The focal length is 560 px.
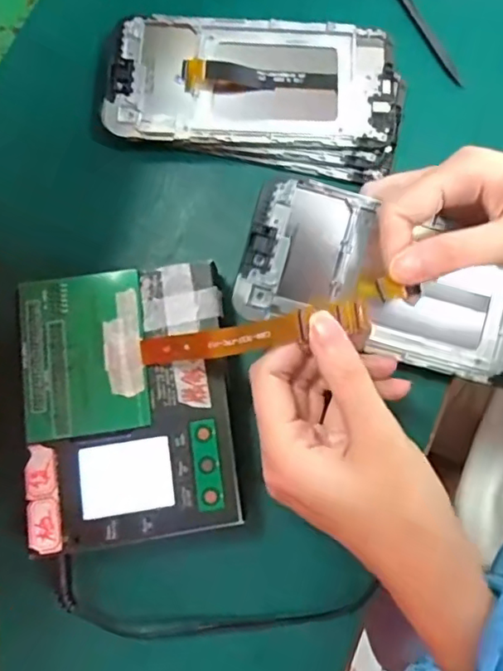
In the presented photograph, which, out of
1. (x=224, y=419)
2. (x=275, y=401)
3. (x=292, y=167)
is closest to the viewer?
(x=275, y=401)

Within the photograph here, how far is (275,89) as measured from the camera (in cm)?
30.5

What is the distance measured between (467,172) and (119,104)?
188 millimetres

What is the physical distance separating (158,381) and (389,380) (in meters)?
0.109

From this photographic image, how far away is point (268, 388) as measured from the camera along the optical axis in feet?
0.825

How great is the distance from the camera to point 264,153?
1.000ft

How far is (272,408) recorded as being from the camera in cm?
24.9

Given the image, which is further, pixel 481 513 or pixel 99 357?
pixel 481 513

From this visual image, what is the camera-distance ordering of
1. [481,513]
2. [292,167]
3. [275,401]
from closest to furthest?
1. [275,401]
2. [292,167]
3. [481,513]

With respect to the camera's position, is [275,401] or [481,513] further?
[481,513]

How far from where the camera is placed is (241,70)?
30.2cm

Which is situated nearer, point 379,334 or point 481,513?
point 379,334

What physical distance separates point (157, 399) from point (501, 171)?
0.624 ft

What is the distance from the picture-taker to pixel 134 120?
0.994 feet

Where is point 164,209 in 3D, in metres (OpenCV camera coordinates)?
(-0.049, -0.073, 0.320)

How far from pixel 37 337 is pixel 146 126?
12.4cm

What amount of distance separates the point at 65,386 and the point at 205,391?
0.065m

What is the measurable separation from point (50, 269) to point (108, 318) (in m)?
0.066

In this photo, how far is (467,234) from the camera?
243 millimetres

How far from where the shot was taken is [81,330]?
27.8cm

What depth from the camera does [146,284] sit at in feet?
0.929

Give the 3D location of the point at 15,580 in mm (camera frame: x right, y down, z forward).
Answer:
(-116, 118, 305)

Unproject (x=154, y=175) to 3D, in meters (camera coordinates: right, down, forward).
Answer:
(-0.056, -0.093, 0.321)
